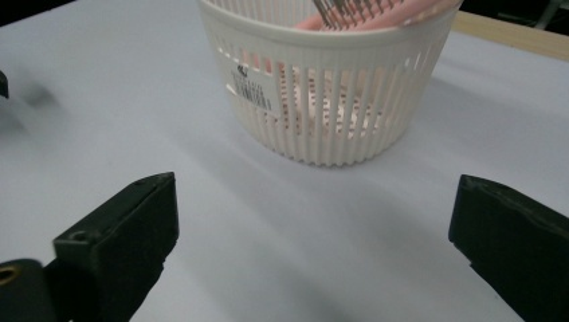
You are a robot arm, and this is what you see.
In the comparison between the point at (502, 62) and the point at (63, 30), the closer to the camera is the point at (502, 62).
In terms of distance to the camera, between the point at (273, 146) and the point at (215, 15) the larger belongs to the point at (273, 146).
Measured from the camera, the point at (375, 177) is twenty centimetres away.
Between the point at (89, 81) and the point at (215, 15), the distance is twenty-two centimetres.
